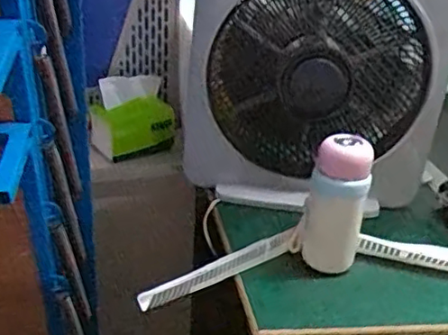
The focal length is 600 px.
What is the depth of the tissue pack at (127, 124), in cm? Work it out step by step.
Edge pixels: (89, 118), (176, 118)
Physical size ≈ 16.1 cm
Size in the image = 176 - 89 = 87 px
Depth = focal length * physical size / size in the image = 600 * 16.1 / 87 = 111.0 cm
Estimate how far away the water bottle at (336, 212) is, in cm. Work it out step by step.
Edge pixels: (351, 133), (321, 273)
Physical size ≈ 18.6 cm
Size in the image = sqrt((351 - 321)^2 + (273 - 133)^2) = 143 px
Depth = focal length * physical size / size in the image = 600 * 18.6 / 143 = 78.0 cm
